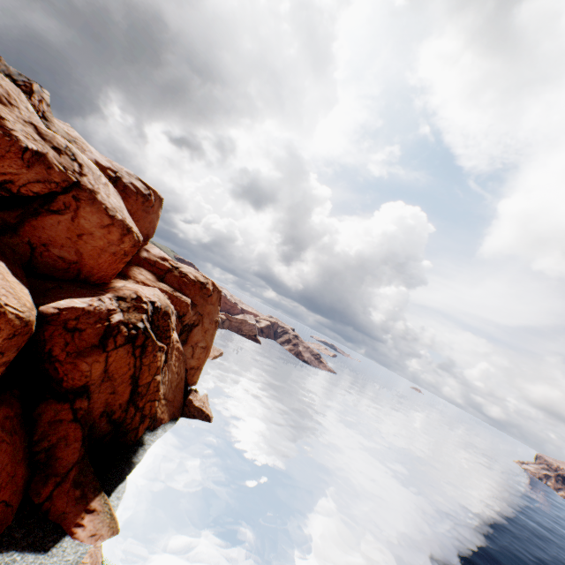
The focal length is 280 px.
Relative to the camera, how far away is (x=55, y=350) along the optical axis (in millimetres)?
22797

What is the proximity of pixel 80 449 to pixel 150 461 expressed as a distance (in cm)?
1014

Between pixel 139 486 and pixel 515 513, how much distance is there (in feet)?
327

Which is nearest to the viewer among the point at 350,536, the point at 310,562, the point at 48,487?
the point at 48,487

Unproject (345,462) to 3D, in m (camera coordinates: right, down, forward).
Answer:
(12.25, 34.86, 54.81)

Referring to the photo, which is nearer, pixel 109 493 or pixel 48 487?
pixel 48 487

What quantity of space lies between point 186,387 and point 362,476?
36293 millimetres

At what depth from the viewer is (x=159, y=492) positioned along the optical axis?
27.8 meters

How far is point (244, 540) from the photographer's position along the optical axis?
1075 inches

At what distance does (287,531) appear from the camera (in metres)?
31.1

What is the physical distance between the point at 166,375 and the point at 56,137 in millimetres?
30104

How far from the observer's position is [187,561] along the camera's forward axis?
22.9 meters

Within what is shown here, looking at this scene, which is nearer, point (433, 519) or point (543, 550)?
point (433, 519)

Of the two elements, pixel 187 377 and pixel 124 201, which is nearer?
pixel 124 201

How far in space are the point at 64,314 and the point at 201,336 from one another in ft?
101

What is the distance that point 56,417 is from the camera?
74.3 feet

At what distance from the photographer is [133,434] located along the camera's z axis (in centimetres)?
3131

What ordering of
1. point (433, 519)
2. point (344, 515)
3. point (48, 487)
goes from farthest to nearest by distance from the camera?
point (433, 519) → point (344, 515) → point (48, 487)

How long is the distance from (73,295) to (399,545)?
50722mm

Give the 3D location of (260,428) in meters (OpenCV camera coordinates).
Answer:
(-3.90, 26.34, 50.94)

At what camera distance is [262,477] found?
38.0m

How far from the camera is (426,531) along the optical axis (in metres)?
45.1

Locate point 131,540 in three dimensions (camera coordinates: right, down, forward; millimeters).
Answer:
(-11905, 20424, 22344)
